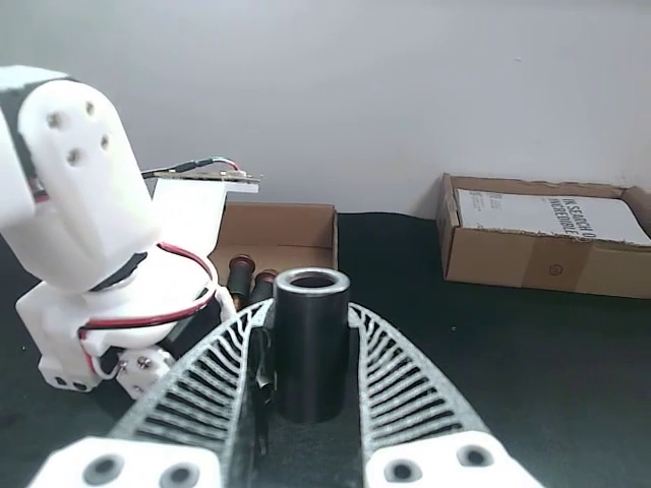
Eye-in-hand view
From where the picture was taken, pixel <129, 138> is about 47.7 cm away.
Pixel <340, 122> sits 44.3 cm from the camera.
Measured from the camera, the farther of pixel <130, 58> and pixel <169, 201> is pixel <130, 58>.
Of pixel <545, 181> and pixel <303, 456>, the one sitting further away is pixel <545, 181>.
